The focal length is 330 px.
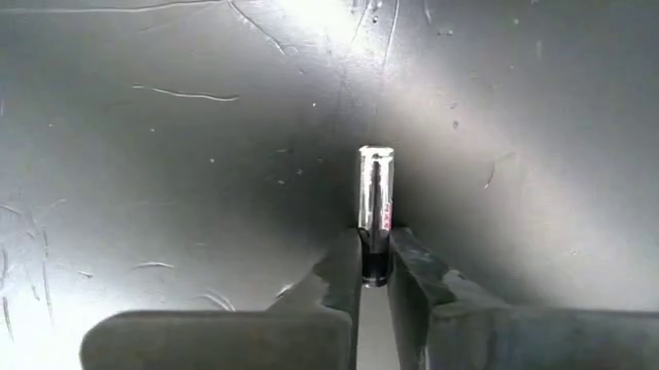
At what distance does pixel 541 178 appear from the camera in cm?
9.8

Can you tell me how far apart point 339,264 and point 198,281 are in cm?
5.4

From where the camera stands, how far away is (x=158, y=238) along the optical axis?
0.337 ft

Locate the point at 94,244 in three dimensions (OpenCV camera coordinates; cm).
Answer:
(-7.4, 1.8, 10.3)

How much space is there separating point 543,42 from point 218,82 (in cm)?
9.0

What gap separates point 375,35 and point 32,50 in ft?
0.31

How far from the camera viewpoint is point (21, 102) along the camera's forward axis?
0.09 metres

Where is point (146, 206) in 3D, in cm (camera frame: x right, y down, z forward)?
(-5.6, 0.6, 10.0)

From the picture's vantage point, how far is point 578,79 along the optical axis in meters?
0.09

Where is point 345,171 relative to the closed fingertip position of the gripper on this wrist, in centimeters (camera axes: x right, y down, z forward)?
(-0.6, -2.3, -1.1)

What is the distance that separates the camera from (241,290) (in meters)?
0.11

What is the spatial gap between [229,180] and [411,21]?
68 millimetres

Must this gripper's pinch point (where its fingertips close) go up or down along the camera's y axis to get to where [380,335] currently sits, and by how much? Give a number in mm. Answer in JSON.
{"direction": "down", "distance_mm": 31}

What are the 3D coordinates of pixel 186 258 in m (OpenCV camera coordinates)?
(-0.045, 0.023, 0.104)

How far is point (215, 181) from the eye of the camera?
0.323ft

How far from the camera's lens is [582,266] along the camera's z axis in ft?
0.34

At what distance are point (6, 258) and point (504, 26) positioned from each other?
0.16m

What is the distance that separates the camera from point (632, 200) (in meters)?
0.10

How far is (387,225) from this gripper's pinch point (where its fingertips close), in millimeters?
15

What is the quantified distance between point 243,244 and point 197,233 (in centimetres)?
1.5

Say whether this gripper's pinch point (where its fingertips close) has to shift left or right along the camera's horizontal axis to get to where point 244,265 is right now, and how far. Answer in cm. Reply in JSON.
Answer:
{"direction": "left", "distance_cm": 3.8}

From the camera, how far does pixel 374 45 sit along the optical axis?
9.0cm
